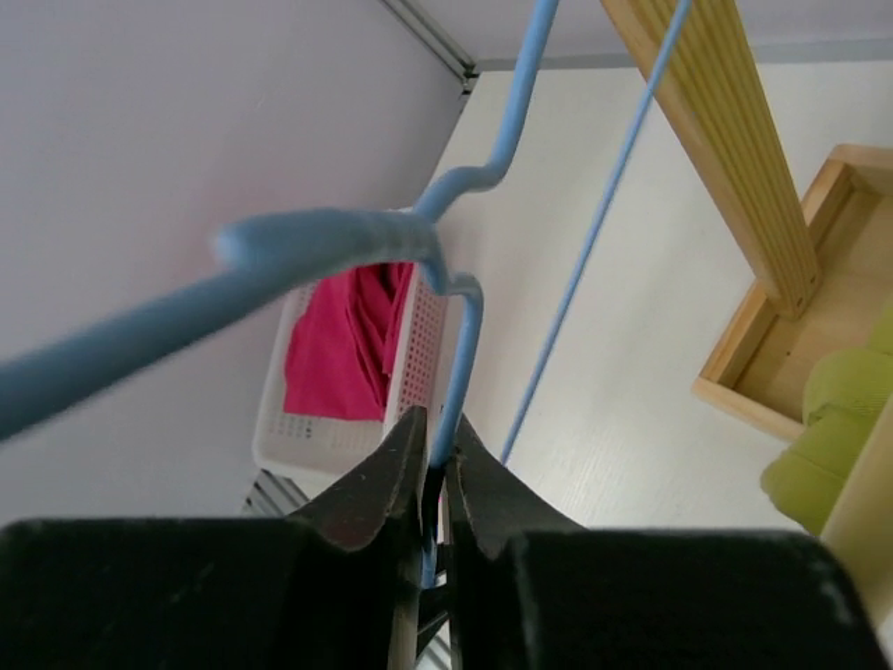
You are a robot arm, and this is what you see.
**Is 50 cm more than the distance from the fingertips to the post near (712, 98)? Write 1 for yes and 0 for no.**
1

